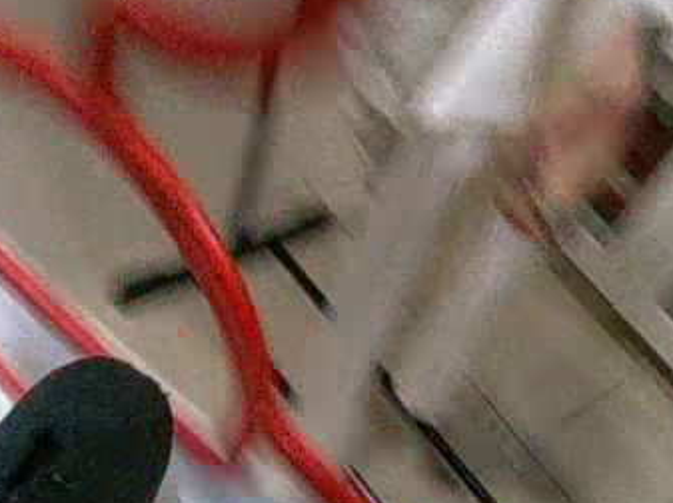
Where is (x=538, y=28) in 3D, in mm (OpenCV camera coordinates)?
(138, -152, 564)

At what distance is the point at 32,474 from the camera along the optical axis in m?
0.072

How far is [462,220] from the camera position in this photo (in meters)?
0.740

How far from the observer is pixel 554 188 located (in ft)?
1.787

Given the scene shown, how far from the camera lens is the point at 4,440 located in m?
0.076

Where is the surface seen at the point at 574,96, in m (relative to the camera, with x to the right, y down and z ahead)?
(0.150, -0.097, 0.515)

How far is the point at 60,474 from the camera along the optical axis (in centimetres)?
7.4

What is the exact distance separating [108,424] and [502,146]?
1.863 ft

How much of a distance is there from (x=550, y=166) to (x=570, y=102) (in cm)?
4.5

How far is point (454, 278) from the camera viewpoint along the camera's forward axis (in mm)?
760

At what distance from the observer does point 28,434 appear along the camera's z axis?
3.00 inches

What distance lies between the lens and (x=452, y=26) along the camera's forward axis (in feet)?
2.130

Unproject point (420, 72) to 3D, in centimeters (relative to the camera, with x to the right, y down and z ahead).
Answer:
(6.9, -14.6, 67.7)

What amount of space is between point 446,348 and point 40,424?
0.749 m

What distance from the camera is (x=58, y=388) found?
85 millimetres
